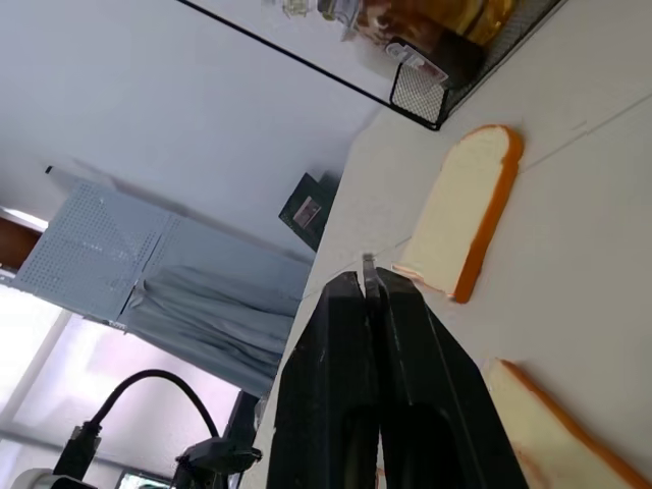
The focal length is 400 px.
| the bread slice @ x=550, y=433 → the clean slice @ x=464, y=209 length (millimetres) | 171 |
| camera-nearest of the spot at pixel x=527, y=126 and the bread slice @ x=550, y=433 | bread slice @ x=550, y=433 |
| measured depth of the clean slice @ x=464, y=209 (millimetres) | 298 |
| lens-to-spot at pixel x=221, y=91 distance (millimetres) | 893 |
